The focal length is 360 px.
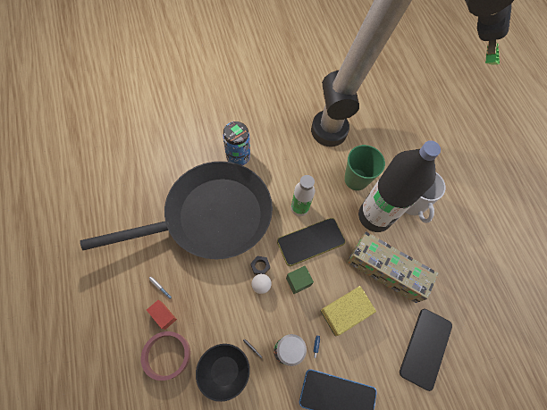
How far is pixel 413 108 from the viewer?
3.308 feet

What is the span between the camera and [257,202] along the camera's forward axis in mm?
870

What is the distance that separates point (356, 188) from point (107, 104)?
67.7 cm

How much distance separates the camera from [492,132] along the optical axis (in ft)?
3.241

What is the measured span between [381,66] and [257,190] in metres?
0.560

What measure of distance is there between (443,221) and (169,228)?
66.1 centimetres

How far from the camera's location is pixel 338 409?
694mm

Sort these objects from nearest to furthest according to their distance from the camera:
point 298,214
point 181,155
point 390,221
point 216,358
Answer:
1. point 216,358
2. point 390,221
3. point 298,214
4. point 181,155

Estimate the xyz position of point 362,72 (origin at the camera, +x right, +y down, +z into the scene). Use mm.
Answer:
(182, -270, 728)

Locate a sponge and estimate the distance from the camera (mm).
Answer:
(348, 311), 741 mm

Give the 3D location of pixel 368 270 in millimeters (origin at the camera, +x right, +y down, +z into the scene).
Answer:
(214, 147, 784)

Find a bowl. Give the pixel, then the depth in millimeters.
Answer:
(223, 372), 719 millimeters

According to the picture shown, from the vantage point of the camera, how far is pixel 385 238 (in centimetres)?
84.9

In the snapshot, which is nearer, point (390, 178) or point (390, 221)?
point (390, 178)

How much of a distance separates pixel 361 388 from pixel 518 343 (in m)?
0.384

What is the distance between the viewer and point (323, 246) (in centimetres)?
82.8

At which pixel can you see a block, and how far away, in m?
[299,280], 0.754 m

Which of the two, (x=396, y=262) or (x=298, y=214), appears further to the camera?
(x=298, y=214)

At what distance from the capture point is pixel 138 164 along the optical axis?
2.957 ft

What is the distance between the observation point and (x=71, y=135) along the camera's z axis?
925 millimetres
